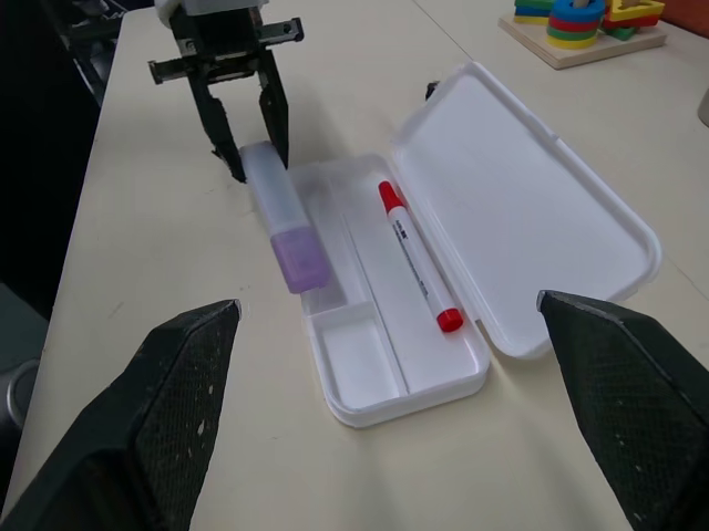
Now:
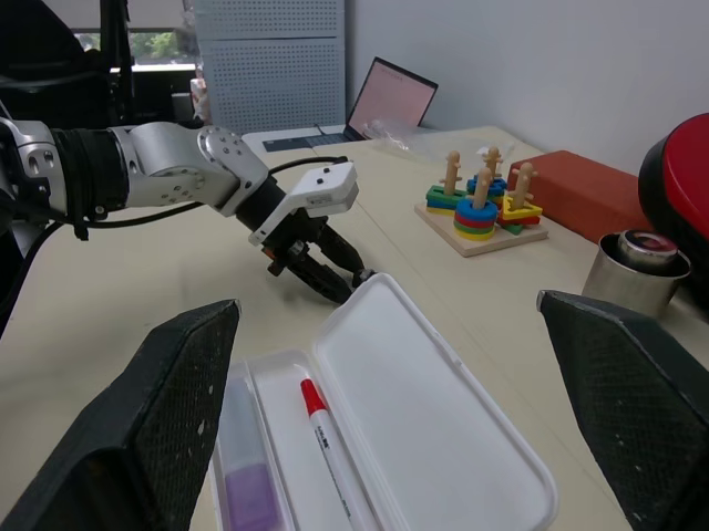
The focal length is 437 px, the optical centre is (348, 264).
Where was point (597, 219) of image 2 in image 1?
out of view
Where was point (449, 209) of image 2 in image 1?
[541, 16]
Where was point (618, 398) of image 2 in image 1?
on the gripper
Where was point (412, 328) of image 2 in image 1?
[500, 113]
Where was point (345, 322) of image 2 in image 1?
[426, 120]
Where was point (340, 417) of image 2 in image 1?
[418, 211]
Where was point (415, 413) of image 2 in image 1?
[501, 196]
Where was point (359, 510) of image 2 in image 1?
[438, 288]
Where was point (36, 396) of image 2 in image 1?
[129, 199]
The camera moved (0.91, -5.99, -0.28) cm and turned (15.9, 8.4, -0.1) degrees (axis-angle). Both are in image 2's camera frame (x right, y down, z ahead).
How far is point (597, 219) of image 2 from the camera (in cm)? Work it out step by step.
Same point in image 1: out of view, so can't triangulate
Depth ≈ 53.7 cm
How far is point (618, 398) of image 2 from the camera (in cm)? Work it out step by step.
Same point in image 1: it moves with the camera, so can't triangulate
Depth ≈ 7.3 cm
